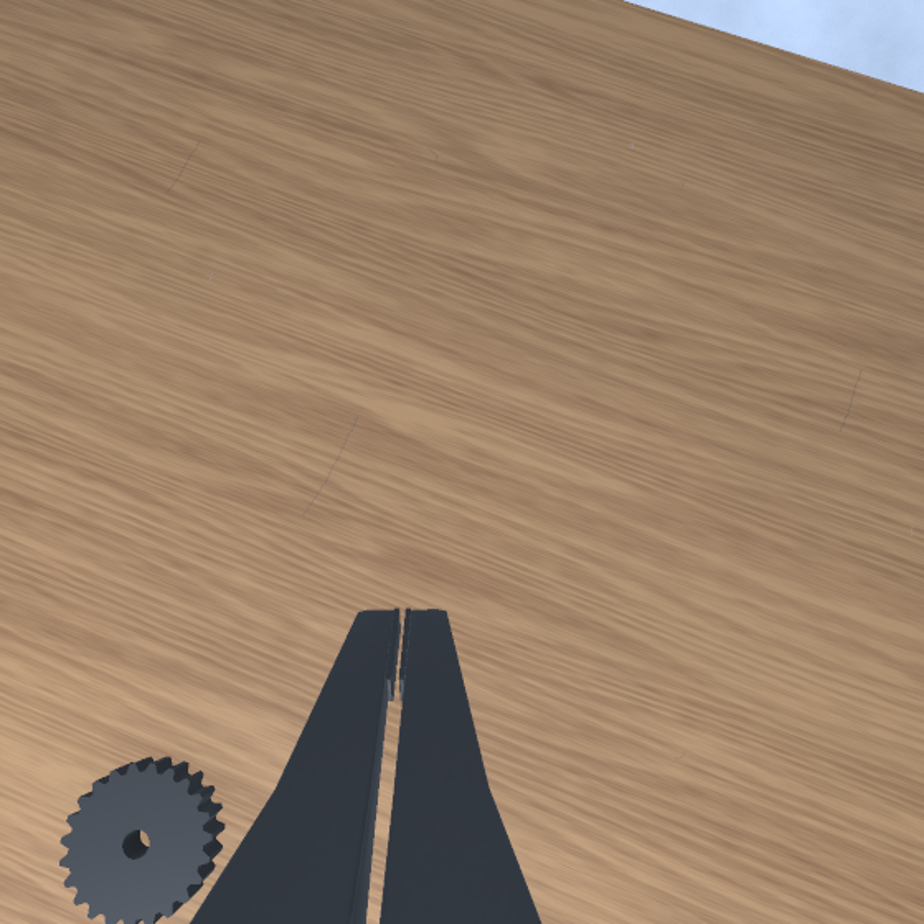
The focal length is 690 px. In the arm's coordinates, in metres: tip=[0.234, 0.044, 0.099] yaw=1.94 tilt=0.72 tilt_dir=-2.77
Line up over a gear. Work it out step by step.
Gear: at (121, 852)
Going straight down, the gripper lands at: (430, 621)
Error right in the picture ~ -0.088 m
Error up in the picture ~ -0.063 m
Picture right, in the arm's axes = (cos(yaw), sin(yaw)) = (cos(1.94), sin(1.94)) = (-0.361, 0.933)
Picture up, in the arm's axes = (-sin(yaw), cos(yaw)) = (-0.933, -0.361)
Move = error right * picture right + error up * picture up = -0.088 * (-0.361, 0.933) + (-0.063) * (-0.933, -0.361) = (0.091, -0.059) m
New position = tip + move = (0.234, 0.044) + (0.091, -0.059) = (0.325, -0.015) m
Distance to move = sqrt(0.091**2 + (-0.059)**2) = 0.108 m
Lined up already (within 0.02 m)? 0.108 >= 0.02, so no
